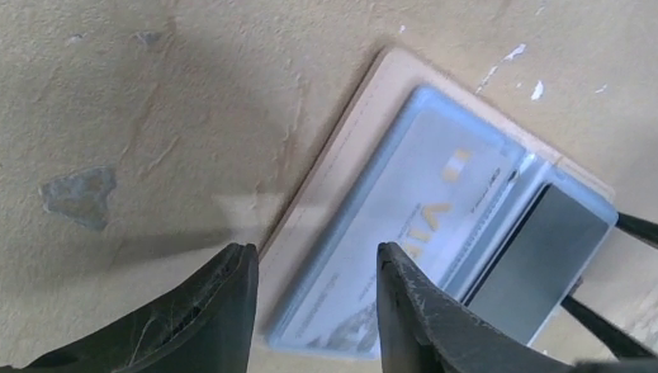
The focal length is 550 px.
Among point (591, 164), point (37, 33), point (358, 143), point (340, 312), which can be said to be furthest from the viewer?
point (591, 164)

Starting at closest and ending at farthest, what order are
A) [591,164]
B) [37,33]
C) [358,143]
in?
[37,33]
[358,143]
[591,164]

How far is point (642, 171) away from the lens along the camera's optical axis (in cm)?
25.2

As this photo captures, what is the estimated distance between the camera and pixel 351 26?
14.3 cm

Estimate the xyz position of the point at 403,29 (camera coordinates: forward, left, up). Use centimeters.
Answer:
(15.2, -2.1, 4.4)

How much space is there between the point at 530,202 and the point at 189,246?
12.6cm

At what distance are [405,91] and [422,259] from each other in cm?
6.6

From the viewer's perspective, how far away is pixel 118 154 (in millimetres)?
130

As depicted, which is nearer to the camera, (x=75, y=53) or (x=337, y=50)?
(x=75, y=53)

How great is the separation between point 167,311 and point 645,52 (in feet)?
0.680

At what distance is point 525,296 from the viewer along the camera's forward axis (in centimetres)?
22.7

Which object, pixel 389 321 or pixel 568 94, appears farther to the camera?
pixel 568 94

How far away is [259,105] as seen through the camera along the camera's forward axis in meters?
0.142

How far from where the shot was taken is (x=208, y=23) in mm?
125

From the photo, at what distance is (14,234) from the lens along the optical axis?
12.8 cm

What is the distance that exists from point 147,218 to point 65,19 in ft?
0.173

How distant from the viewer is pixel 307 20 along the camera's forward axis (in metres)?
0.137

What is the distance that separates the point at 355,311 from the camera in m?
0.196

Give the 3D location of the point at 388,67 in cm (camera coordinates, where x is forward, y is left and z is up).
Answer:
(15.5, -1.7, 3.4)

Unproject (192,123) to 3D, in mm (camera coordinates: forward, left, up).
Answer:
(135, 34, 16)

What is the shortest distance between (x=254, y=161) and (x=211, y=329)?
0.204 ft

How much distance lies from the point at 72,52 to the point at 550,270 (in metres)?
0.195

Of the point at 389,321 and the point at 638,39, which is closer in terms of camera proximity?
the point at 389,321
